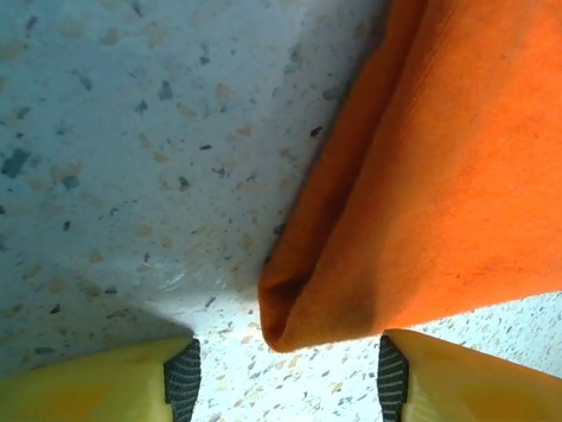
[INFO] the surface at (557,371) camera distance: 27.7 centimetres
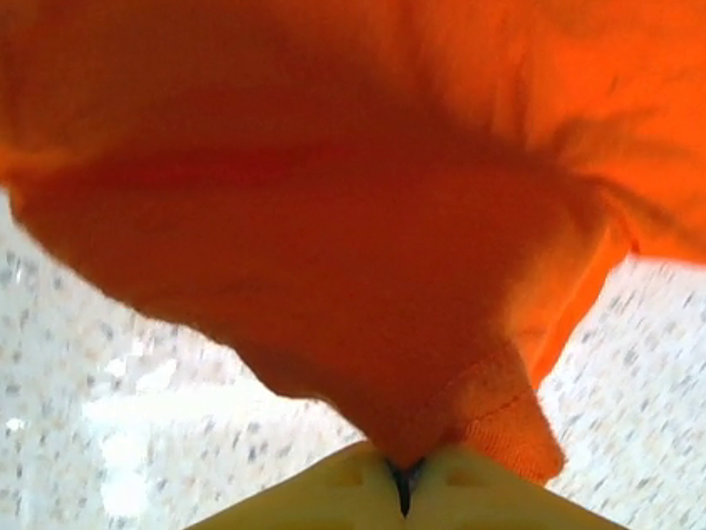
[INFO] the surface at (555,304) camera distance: 21.1 centimetres
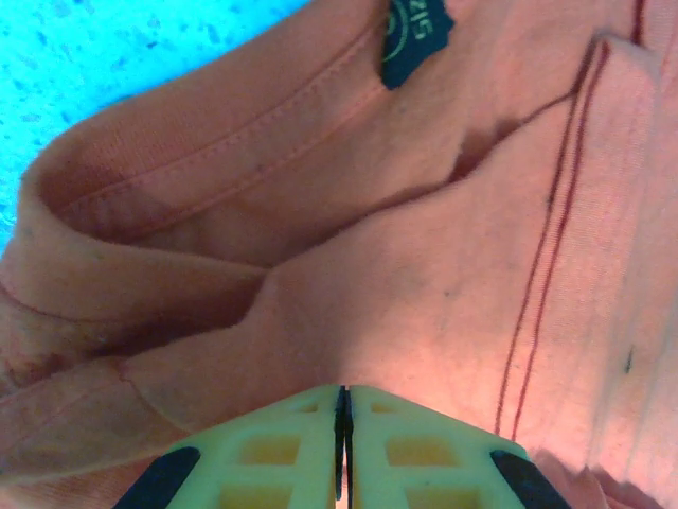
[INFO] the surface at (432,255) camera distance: 10.1 centimetres
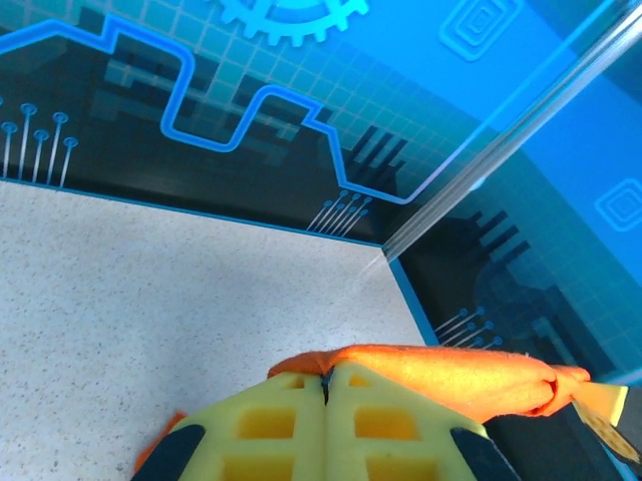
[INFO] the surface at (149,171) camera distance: 67.1 centimetres
